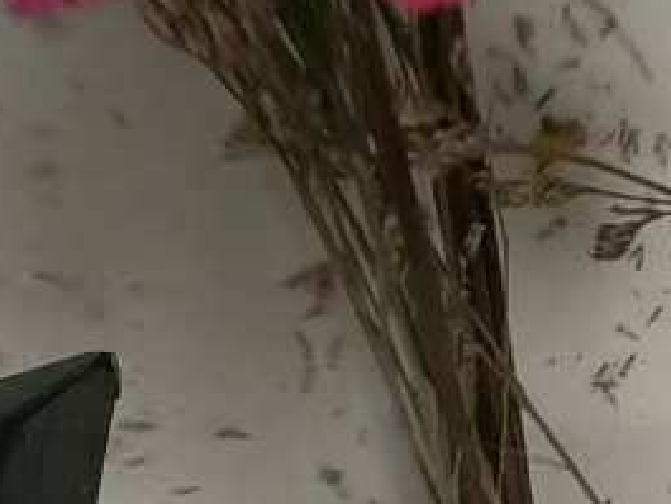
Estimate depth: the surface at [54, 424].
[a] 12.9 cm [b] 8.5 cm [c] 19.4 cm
[b] 8.5 cm
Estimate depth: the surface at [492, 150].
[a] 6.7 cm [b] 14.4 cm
[b] 14.4 cm
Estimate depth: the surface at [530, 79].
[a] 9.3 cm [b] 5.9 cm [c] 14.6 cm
[c] 14.6 cm
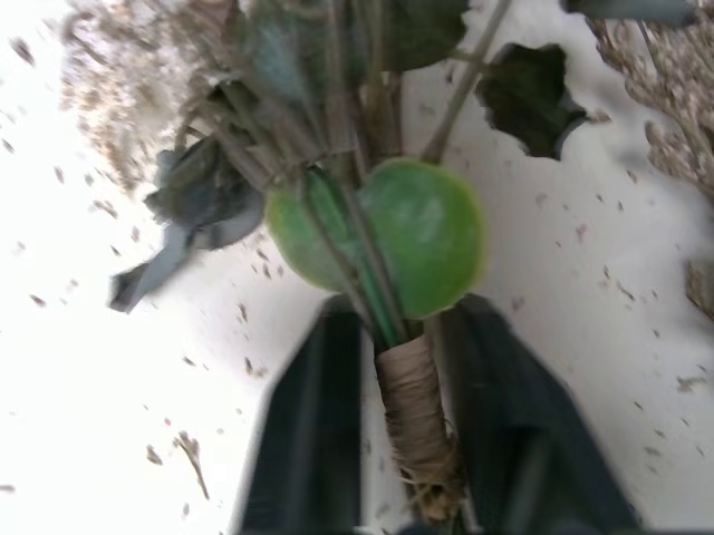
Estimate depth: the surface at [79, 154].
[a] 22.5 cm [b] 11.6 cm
[b] 11.6 cm
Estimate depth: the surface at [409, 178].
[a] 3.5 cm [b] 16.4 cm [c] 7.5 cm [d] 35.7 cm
[c] 7.5 cm
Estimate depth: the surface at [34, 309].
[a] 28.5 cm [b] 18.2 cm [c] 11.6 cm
[c] 11.6 cm
